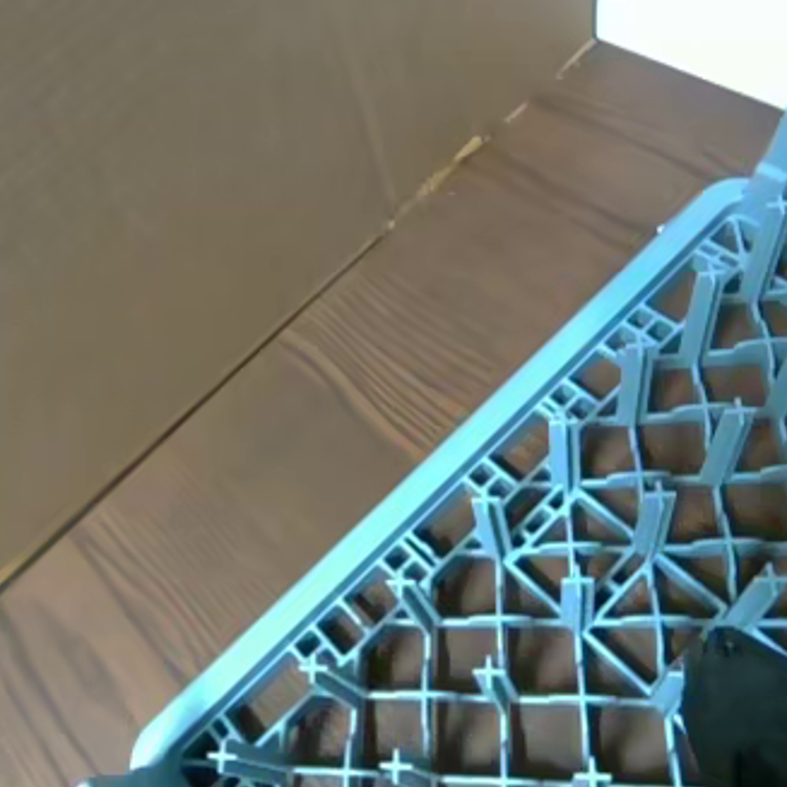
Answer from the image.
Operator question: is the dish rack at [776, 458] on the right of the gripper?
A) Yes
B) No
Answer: A
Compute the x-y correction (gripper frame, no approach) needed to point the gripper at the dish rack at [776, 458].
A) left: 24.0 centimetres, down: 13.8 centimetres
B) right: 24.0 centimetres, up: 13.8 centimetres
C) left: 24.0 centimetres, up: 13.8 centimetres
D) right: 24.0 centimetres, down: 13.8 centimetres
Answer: D
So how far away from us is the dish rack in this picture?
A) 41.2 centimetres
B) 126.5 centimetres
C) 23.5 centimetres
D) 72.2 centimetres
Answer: A
